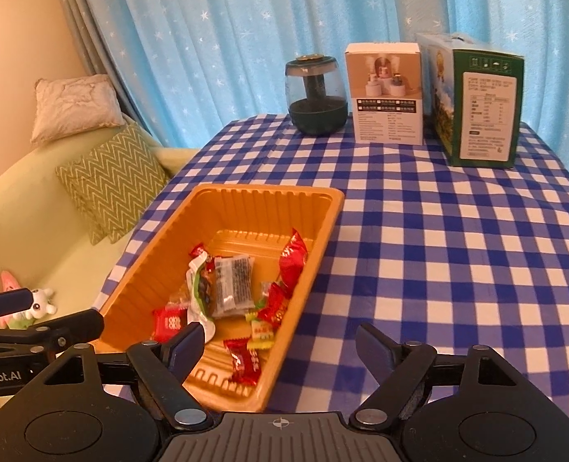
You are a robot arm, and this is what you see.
For this image, determine the depth of pixel (x=201, y=379). Use cm. -> I'd estimate 28 cm.
I want to know how far the blue-and-white checked bench at (x=446, y=258) is from the camera. Use cm. -> Somewhere near 33 cm.
Work out how far pixel (x=436, y=109) is from the camera's viewpoint. Use cm. -> Depth: 49 cm.
Need depth of pixel (x=258, y=240) from the camera. Use cm. -> Approximately 42 cm.
what is distance of pixel (x=196, y=35) to the camera
Use cm. -> Looks like 88 cm.
Please determine whether pixel (x=335, y=381) is closer to the camera than pixel (x=338, y=125). Answer yes or no. -> yes
In this photo, does pixel (x=491, y=342) lie less than 50 cm from the point the shot was taken from? Answer yes or no. -> yes
how far is it the blue-and-white checked bench at (x=446, y=258) to pixel (x=258, y=240)
Use cm. -> My estimate is 24 cm.
